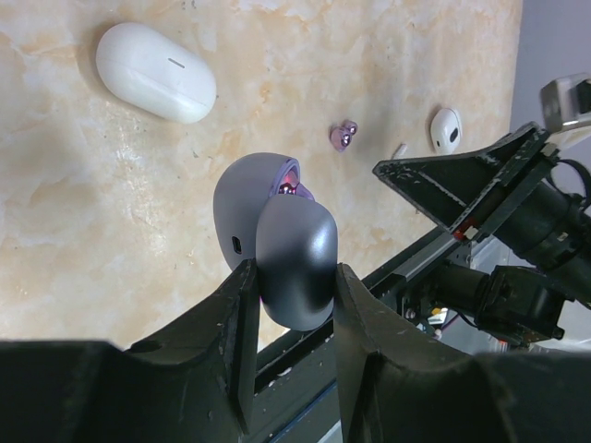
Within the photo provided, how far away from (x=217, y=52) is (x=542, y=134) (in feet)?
0.765

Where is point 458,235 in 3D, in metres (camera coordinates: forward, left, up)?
(0.314, -0.129, -0.011)

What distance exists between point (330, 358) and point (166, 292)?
8.65 inches

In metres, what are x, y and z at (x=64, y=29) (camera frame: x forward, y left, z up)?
(0.191, 0.112, 0.093)

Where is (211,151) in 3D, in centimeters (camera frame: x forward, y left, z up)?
(26.6, 5.6, 4.6)

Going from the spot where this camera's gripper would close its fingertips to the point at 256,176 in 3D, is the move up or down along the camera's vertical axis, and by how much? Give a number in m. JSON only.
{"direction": "up", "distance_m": 0.035}

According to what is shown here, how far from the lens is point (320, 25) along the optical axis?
0.310m

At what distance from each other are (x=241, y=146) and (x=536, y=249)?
0.781ft

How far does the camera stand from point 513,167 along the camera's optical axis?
290 millimetres

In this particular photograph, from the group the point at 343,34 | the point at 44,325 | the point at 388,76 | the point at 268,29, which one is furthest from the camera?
the point at 388,76

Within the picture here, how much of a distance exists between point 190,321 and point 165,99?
0.157m

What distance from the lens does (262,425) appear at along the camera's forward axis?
14.27 inches

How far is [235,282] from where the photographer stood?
0.119 metres

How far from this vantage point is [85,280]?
22.5cm

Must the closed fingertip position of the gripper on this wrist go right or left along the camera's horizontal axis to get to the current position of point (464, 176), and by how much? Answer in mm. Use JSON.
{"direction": "right", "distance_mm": 132}

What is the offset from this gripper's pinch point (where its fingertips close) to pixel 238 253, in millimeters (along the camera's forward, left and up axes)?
(4, 21, 7)

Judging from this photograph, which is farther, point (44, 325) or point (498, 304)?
point (498, 304)

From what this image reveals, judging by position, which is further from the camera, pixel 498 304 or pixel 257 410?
pixel 498 304

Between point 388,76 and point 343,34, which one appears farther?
point 388,76

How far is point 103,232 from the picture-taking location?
0.226 meters

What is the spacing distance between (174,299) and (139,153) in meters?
0.100

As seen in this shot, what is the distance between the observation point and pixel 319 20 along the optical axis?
0.308 meters

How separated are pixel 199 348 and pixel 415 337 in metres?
0.043

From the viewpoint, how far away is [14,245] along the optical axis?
0.644ft

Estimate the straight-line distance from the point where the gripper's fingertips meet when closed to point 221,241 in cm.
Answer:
3.3

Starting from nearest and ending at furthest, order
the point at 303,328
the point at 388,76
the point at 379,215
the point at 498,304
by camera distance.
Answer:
the point at 303,328 < the point at 388,76 < the point at 379,215 < the point at 498,304

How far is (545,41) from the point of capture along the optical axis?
62.1 centimetres
